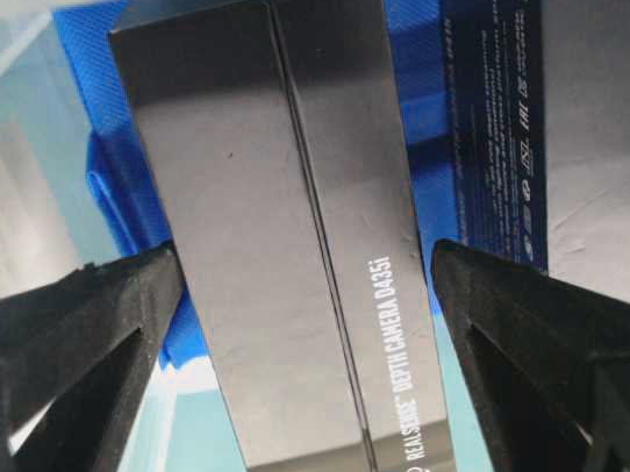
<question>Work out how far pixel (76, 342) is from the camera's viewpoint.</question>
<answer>11.4 cm</answer>
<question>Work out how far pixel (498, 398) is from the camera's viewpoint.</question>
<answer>13.3 cm</answer>
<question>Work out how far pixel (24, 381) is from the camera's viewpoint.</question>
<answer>9.8 cm</answer>
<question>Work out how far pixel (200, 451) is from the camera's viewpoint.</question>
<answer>23.8 cm</answer>
